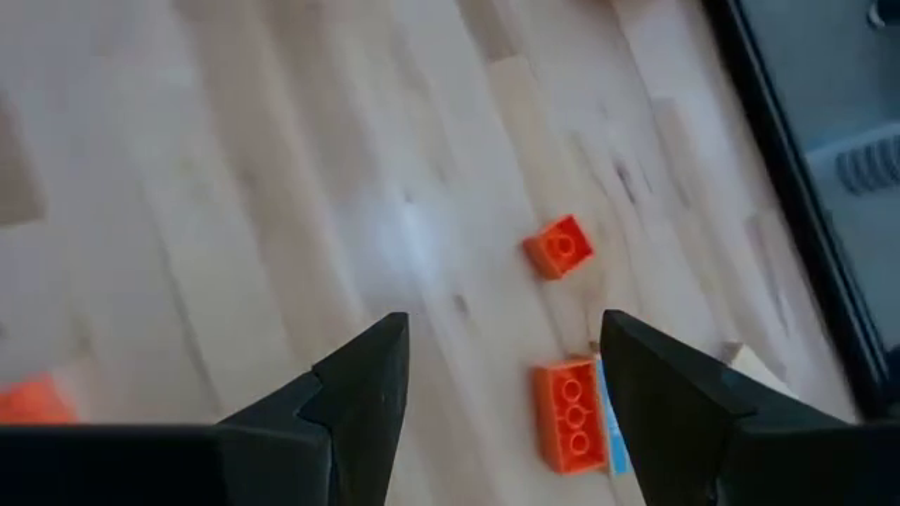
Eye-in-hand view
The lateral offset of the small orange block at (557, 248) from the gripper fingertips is 5.1 cm right.
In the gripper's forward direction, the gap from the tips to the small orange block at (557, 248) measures 17.8 cm.
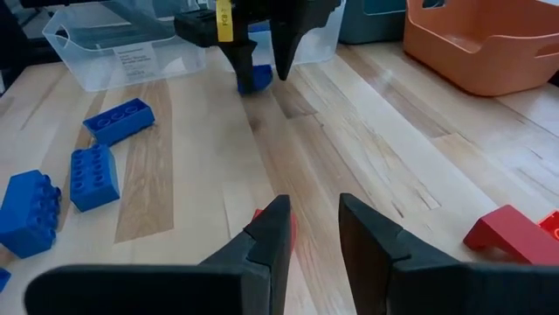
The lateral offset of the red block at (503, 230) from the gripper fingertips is 13.3 cm right.
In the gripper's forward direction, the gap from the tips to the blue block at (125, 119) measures 20.7 cm.
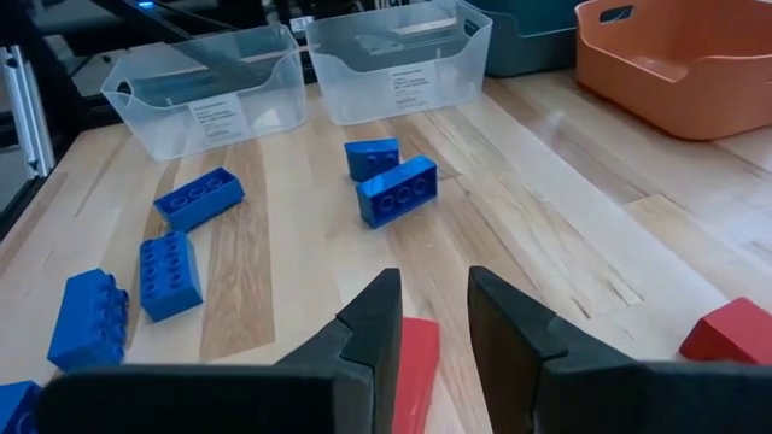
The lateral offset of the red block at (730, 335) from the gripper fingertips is 14.5 cm right.
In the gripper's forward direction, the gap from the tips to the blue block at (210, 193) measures 21.6 cm.
